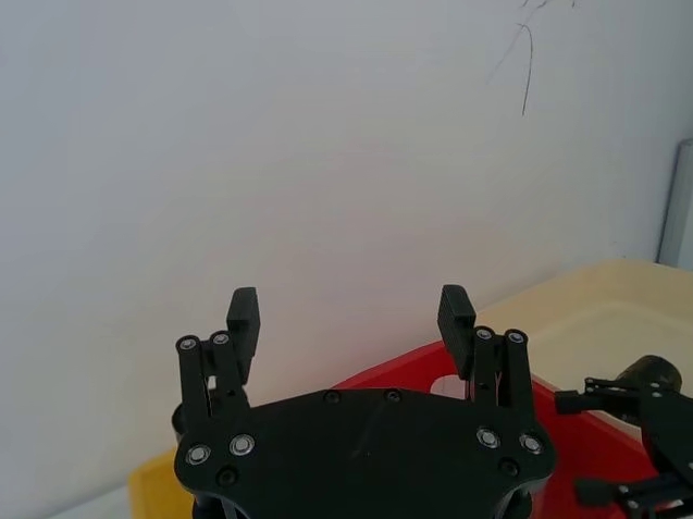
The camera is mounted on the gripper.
Which one is more distant from the lens: the surface at x=293, y=249 or the surface at x=547, y=258? Answer: surface at x=547, y=258
How far is the surface at x=75, y=94 from where the picture was taken, in cm? Just the number. Answer: 30.7
Pick the farther one: the surface at x=106, y=147 or the surface at x=658, y=174. Answer: surface at x=658, y=174
Identify the one closer to the camera: the surface at x=585, y=296 or the surface at x=263, y=492. Answer: surface at x=263, y=492
Taking depth into account, what's the distance between the surface at x=658, y=174 and the surface at x=585, y=296, in cm? Just the number. Answer: 27.3
